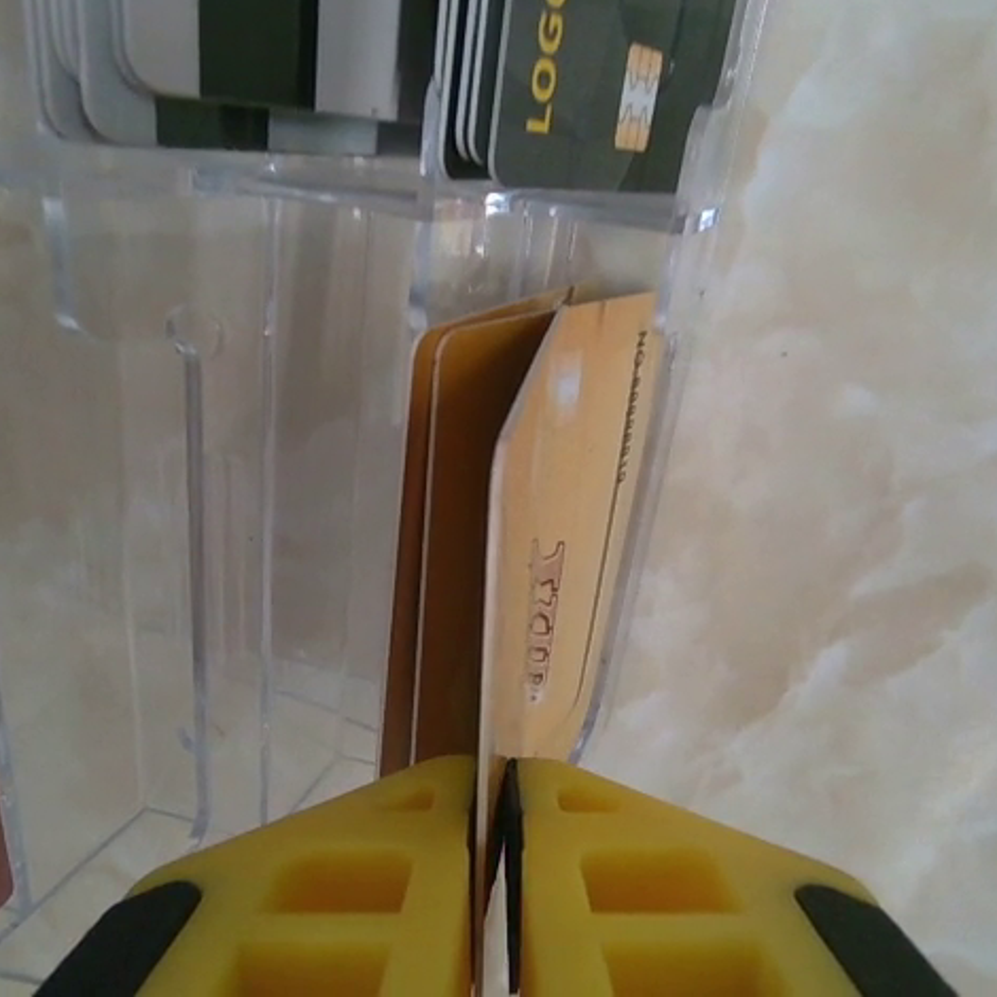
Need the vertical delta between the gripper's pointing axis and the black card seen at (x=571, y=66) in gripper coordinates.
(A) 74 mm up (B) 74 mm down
A

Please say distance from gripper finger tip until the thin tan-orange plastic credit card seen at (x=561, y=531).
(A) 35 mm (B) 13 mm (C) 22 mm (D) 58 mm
A

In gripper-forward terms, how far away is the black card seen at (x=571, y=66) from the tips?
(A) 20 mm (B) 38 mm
A

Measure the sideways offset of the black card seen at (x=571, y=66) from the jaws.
7 mm right

